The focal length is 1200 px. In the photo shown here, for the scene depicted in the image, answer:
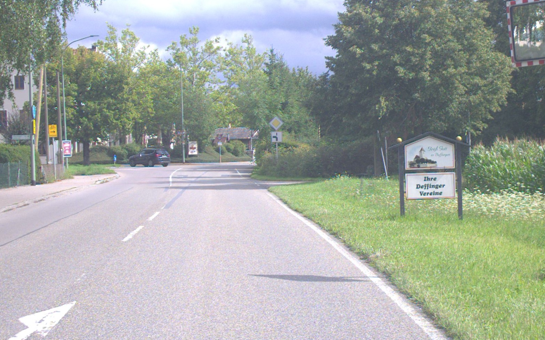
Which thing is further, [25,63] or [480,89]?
[480,89]

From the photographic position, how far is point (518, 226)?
20.0 m

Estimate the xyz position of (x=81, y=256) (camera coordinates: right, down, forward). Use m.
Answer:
(-2.57, 1.16, 16.20)

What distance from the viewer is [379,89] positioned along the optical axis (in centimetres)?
4995

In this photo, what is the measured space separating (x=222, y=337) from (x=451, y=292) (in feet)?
10.1

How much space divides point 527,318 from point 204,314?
109 inches

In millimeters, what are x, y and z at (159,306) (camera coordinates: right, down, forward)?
(-1028, 1237, 10973)

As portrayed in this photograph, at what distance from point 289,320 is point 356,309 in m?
0.96

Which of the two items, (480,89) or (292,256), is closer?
(292,256)

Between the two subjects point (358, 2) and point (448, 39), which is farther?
point (358, 2)

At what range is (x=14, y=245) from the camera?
1852 centimetres

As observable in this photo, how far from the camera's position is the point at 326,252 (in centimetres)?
1649

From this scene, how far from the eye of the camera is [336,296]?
38.5 feet

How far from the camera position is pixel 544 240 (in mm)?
18212

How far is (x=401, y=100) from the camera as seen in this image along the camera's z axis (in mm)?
47792

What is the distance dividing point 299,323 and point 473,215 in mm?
13922

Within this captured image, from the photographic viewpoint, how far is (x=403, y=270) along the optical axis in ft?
44.1

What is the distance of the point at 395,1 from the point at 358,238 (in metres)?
31.5

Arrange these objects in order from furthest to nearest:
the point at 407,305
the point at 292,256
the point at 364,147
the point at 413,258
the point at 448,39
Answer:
the point at 364,147, the point at 448,39, the point at 292,256, the point at 413,258, the point at 407,305

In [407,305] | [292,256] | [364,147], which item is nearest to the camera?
[407,305]

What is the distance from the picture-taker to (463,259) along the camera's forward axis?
14619 millimetres

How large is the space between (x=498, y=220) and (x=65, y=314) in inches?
555

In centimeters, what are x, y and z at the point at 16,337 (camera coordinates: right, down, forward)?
(-197, 128, 927)
